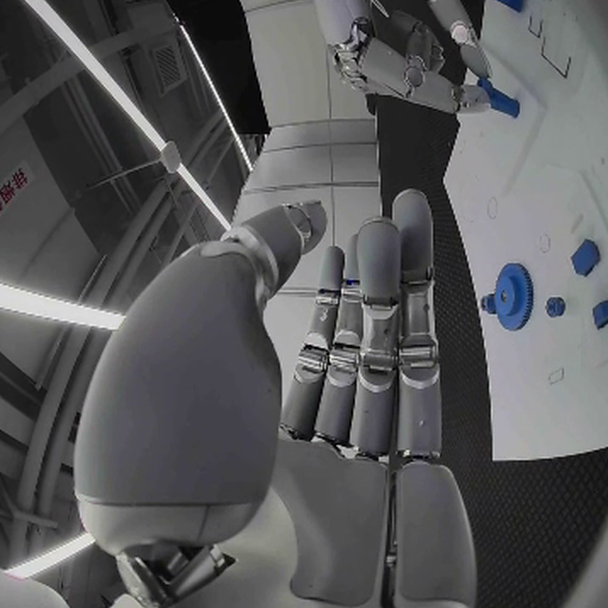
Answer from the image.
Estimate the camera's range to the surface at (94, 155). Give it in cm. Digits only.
182.7

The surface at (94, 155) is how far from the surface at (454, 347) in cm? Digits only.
346.1

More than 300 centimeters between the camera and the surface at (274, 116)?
No

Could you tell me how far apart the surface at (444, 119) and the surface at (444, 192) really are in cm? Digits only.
10.4

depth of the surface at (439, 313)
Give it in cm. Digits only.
40.1

